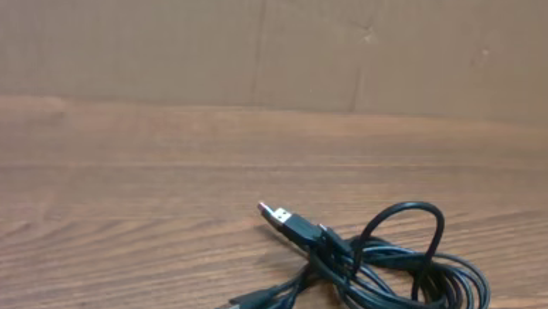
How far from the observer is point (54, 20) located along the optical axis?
54.5cm

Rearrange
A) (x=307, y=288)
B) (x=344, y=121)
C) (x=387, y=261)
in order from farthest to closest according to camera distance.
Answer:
(x=344, y=121) → (x=387, y=261) → (x=307, y=288)

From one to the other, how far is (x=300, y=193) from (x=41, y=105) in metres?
0.316

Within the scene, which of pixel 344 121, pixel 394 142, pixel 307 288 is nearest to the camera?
pixel 307 288

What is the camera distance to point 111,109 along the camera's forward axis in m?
0.572

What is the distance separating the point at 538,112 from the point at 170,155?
2.008 ft

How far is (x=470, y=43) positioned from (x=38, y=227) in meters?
0.588

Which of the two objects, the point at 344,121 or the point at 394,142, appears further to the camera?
the point at 344,121

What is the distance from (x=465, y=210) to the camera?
1.522 ft

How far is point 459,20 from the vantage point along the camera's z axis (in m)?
0.635

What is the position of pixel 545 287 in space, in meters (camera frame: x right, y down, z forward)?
(0.237, 0.115, 0.367)

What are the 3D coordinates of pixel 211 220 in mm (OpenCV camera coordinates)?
(-52, 57, 401)

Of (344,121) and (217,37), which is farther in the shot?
(344,121)

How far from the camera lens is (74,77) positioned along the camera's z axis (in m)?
0.576

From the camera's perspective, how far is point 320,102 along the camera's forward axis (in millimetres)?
652

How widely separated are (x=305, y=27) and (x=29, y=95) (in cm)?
33.6

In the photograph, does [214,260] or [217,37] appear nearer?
[214,260]

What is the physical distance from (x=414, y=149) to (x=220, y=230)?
304 millimetres

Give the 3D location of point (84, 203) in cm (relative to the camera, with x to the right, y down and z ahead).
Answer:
(-15.6, 4.2, 40.3)

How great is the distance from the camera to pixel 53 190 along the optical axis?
0.414 meters

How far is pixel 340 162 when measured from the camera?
523 mm

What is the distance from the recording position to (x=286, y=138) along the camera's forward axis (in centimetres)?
56.2
